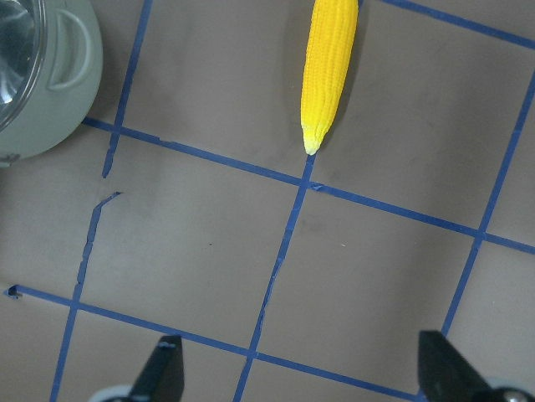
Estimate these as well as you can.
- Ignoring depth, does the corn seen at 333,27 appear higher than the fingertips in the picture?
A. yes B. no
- A.
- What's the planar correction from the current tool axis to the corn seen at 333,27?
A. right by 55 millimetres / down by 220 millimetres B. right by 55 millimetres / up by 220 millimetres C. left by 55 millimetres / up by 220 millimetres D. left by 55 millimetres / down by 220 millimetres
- B.
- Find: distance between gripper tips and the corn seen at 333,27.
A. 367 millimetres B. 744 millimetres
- A.
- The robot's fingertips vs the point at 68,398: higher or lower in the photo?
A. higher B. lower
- A.
